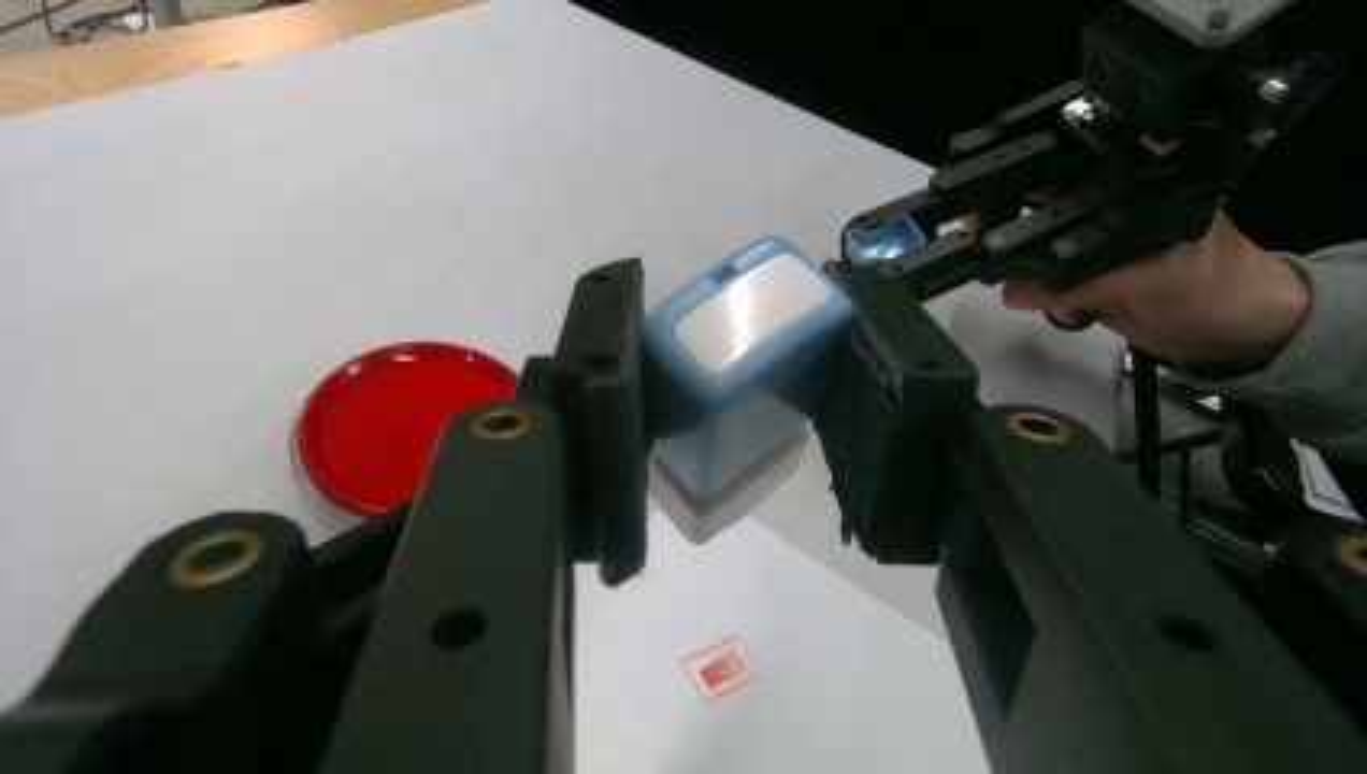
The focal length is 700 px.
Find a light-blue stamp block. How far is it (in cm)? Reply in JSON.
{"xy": [743, 366], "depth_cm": 8.8}
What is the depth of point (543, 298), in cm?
30.9
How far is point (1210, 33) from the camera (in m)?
0.195
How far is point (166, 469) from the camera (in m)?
0.214
